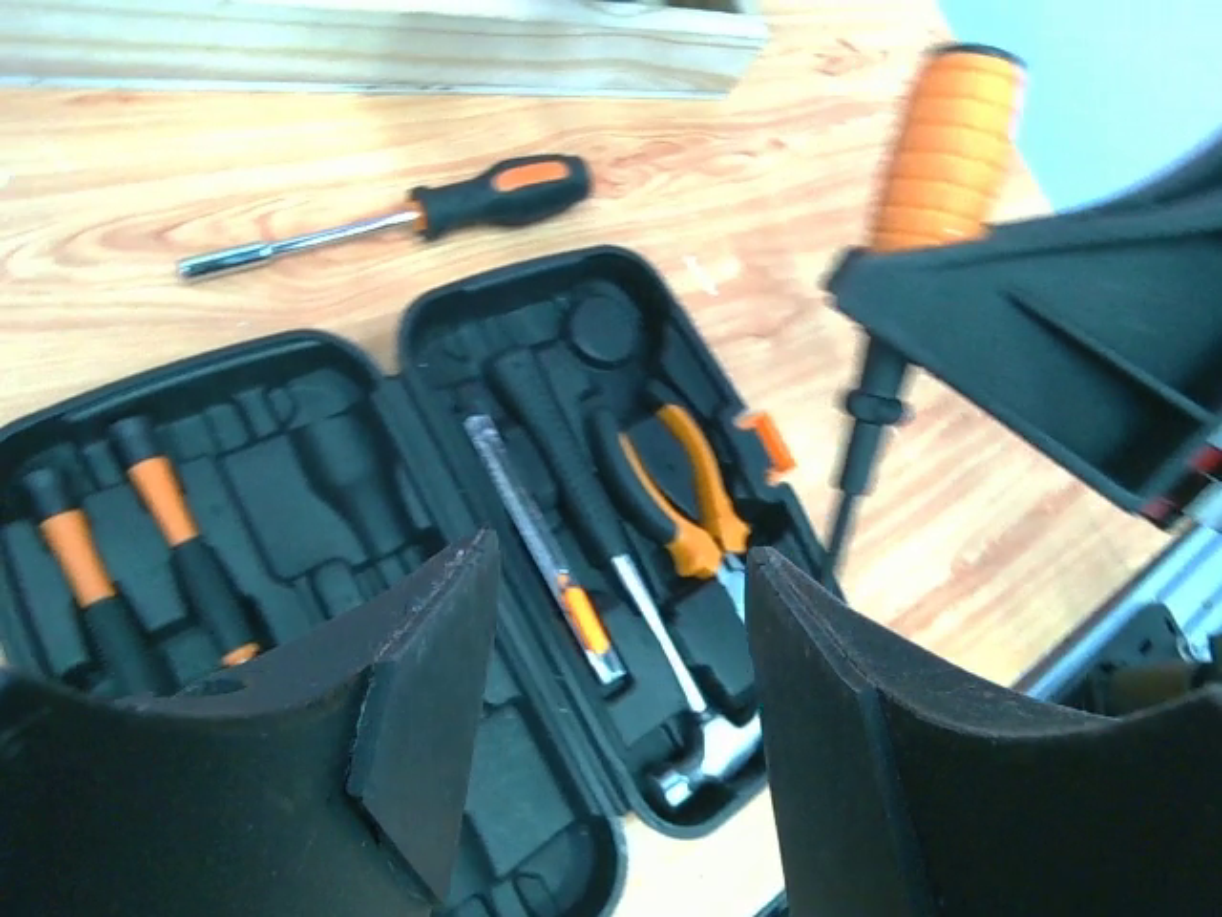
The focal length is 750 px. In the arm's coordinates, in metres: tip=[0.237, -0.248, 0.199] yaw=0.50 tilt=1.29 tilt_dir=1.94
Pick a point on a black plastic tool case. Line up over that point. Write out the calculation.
Black plastic tool case: at (329, 472)
Spot straight below the gripper: (438, 664)
Offset right in the picture ≈ -0.055 m
Offset up in the picture ≈ 0.069 m
Picture right, in the arm's axes = (cos(yaw), sin(yaw)) = (cos(0.50), sin(0.50)) = (0.878, 0.479)
Picture up, in the arm's axes = (-sin(yaw), cos(yaw)) = (-0.479, 0.878)
Move = offset right × picture right + offset up × picture up = -0.055 × (0.878, 0.479) + 0.069 × (-0.479, 0.878) = (-0.081, 0.034) m
Goal = tip + move = (0.237, -0.248) + (-0.081, 0.034) = (0.156, -0.214) m
Length of the move = √((-0.081)² + 0.034²) = 0.088 m
Lined up before moving (within 0.02 m)? 0.088 ≥ 0.02, so no
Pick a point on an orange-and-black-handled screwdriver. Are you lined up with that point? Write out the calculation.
Orange-and-black-handled screwdriver: at (527, 190)
Spot straight below the gripper: (438, 664)
Offset right in the picture ≈ 0.010 m
Offset up in the picture ≈ 0.221 m
Picture right, in the arm's axes = (cos(yaw), sin(yaw)) = (cos(0.50), sin(0.50)) = (0.878, 0.479)
Picture up, in the arm's axes = (-sin(yaw), cos(yaw)) = (-0.479, 0.878)
Move = offset right × picture right + offset up × picture up = 0.010 × (0.878, 0.479) + 0.221 × (-0.479, 0.878) = (-0.097, 0.199) m
Goal = tip + move = (0.237, -0.248) + (-0.097, 0.199) = (0.140, -0.049) m
Length of the move = √((-0.097)² + 0.199²) = 0.221 m
Lined up (within 0.02 m)? 0.221 ≥ 0.02, so no
